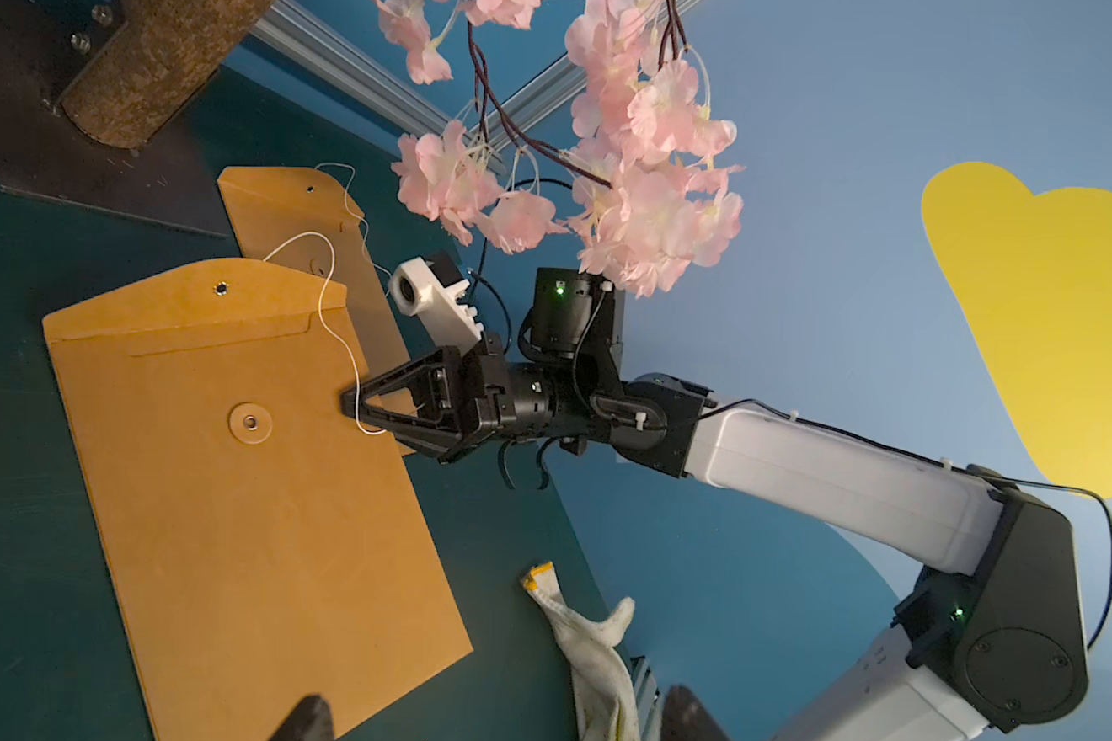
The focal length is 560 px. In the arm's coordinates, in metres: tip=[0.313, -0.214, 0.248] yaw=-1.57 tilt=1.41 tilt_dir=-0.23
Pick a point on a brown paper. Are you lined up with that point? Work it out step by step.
Brown paper: at (275, 567)
Going straight down, the gripper lands: below the picture
Offset right in the picture ≈ 0.093 m
Offset up in the picture ≈ 0.144 m
Picture right, in the arm's axes = (cos(yaw), sin(yaw)) = (cos(-1.57), sin(-1.57)) = (0.001, -1.000)
Picture up, in the arm's axes = (-sin(yaw), cos(yaw)) = (1.000, 0.001)
Move = offset right * picture right + offset up * picture up = 0.093 * (0.001, -1.000) + 0.144 * (1.000, 0.001) = (0.144, -0.093) m
Target = tip + move = (0.313, -0.214) + (0.144, -0.093) = (0.457, -0.307) m
Distance to move = sqrt(0.144^2 + (-0.093)^2) = 0.171 m
Lined up (within 0.02 m)? 0.171 >= 0.02, so no
